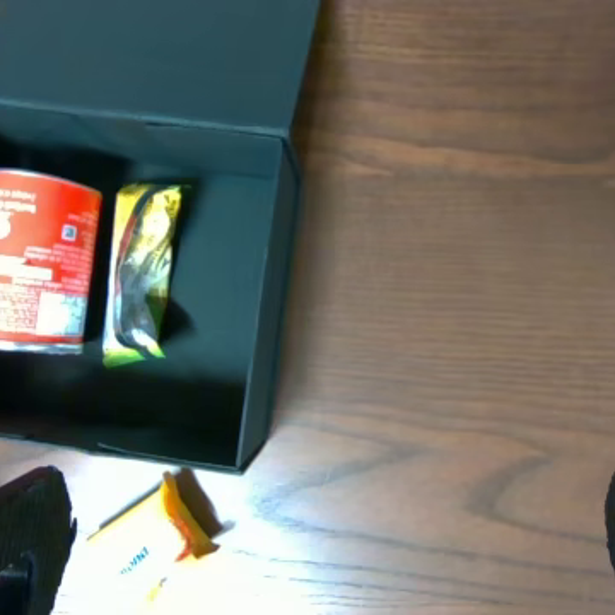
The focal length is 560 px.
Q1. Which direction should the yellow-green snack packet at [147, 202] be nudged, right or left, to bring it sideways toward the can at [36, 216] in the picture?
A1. Left

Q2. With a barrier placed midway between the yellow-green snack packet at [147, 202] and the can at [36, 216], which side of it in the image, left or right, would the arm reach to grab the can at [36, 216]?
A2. Left

